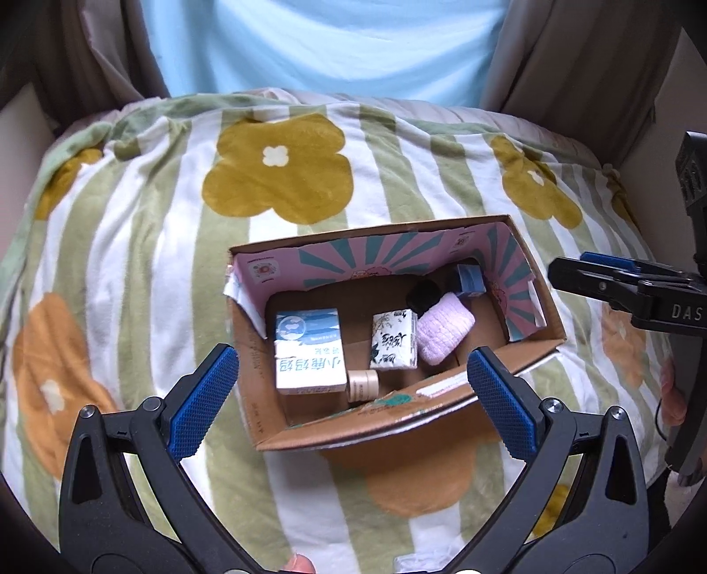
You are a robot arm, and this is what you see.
What distance separates the surface at <332, 461> from the camera? In cm, please. Format: JSON
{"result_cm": 24.5}
Taking 20 cm as the threshold, is the surface at <416, 162> beyond it from the camera? Format: JSON
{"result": true}
Which object, the surface at <382, 284> or the surface at <319, 337>, has more distance to the camera? Format: JSON
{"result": "surface at <382, 284>"}
Which sits closer to the camera, the surface at <219, 394> or the surface at <434, 441>, in this frame? Format: JSON
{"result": "surface at <219, 394>"}
